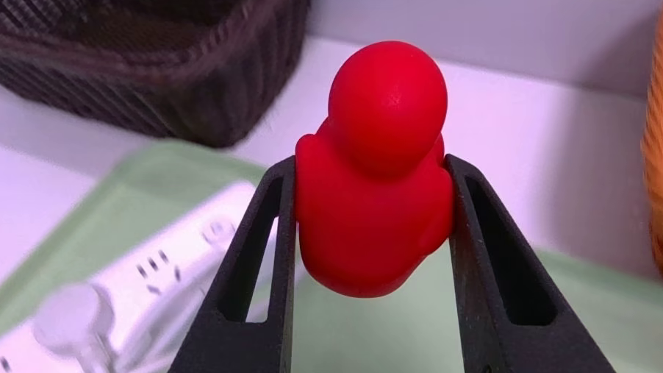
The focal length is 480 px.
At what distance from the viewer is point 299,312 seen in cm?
25.6

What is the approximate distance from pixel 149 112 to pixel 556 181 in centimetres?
26.6

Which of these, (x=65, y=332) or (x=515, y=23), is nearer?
(x=65, y=332)

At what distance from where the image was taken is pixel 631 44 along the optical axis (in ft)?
1.065

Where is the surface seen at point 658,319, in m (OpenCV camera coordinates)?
(0.164, 0.067, 0.237)

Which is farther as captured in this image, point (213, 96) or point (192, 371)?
point (213, 96)

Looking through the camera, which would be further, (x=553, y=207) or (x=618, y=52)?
(x=618, y=52)

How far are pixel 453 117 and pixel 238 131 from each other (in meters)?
0.158

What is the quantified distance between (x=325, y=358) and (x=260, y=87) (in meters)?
0.185

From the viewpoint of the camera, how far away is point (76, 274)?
0.285 metres

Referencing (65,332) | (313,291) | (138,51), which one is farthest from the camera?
(138,51)

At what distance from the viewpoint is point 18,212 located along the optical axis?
324mm

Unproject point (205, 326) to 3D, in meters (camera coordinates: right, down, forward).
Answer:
(-0.020, 0.022, 0.075)

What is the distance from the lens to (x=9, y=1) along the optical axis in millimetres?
407

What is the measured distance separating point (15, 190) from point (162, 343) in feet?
0.666

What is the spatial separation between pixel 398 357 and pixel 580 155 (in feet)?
0.625

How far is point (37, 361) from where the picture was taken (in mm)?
216

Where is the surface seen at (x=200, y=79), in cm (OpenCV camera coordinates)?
(-6.9, -5.7, 25.2)

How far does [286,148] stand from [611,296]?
22.1 cm

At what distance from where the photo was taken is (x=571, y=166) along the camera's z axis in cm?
31.5

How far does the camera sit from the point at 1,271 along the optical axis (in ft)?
0.961

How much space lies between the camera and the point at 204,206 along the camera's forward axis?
27.1 centimetres

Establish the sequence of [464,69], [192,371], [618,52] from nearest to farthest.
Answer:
1. [192,371]
2. [618,52]
3. [464,69]
